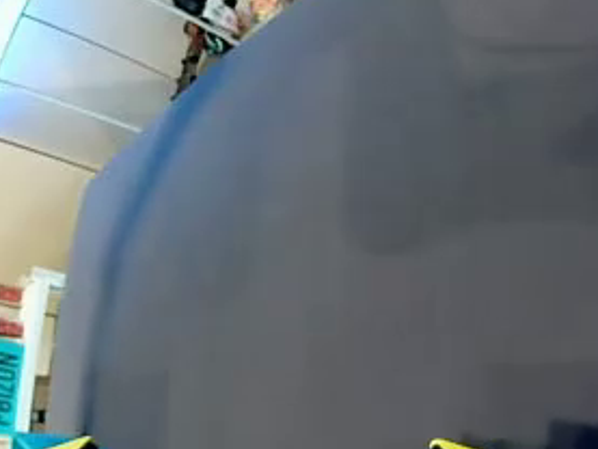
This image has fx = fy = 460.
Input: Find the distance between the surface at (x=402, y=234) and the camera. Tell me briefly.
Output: The surface at (x=402, y=234) sits about 0.351 m away.
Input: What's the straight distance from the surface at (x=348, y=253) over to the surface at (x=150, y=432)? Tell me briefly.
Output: About 0.382 m apart.
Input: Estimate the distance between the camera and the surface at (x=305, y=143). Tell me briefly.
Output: 0.479 m or so.
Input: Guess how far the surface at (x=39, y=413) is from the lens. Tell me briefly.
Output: It's about 1.573 m away.
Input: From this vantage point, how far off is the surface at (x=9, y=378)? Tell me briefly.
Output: It's roughly 1.508 m from the lens.
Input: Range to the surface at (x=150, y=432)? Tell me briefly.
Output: 0.543 m.
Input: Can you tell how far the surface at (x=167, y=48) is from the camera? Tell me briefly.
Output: About 2.775 m.
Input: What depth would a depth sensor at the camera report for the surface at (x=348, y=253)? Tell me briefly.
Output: The camera is 0.387 m from the surface at (x=348, y=253).
